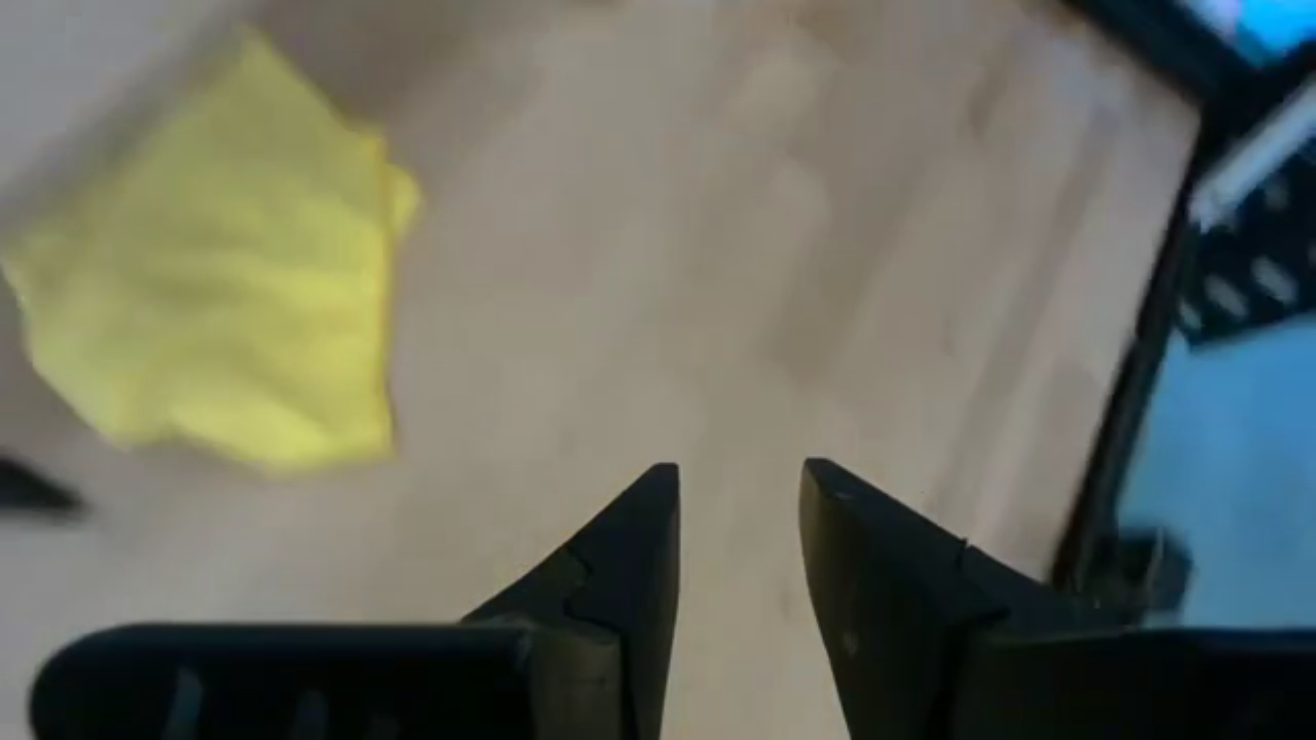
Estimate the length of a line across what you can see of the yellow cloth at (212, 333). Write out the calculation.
Physical size ~ 17.7 cm
Edges: (101, 433), (398, 170)
Apparent size = sqrt((398 - 101)**2 + (433 - 170)**2) = 397 px
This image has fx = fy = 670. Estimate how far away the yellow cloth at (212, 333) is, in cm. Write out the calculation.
Distance = focal length * physical size / apparent size = 670 * 17.7 / 397 = 29.9 cm
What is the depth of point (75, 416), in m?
0.286
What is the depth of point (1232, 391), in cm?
158.3
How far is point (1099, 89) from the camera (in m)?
0.536
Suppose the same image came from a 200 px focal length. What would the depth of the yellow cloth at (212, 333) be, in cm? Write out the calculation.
Distance = focal length * physical size / apparent size = 200 * 17.7 / 397 = 8.9 cm
